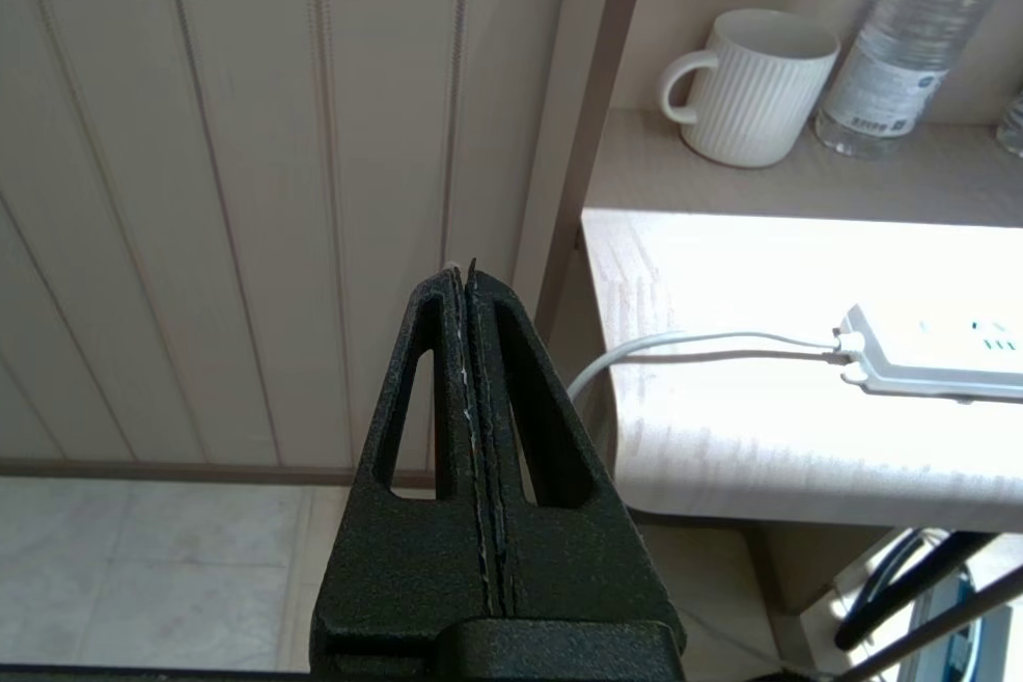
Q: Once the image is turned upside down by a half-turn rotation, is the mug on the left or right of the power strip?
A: right
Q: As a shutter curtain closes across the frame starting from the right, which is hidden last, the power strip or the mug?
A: the mug
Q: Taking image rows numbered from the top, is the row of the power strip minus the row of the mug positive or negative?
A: positive
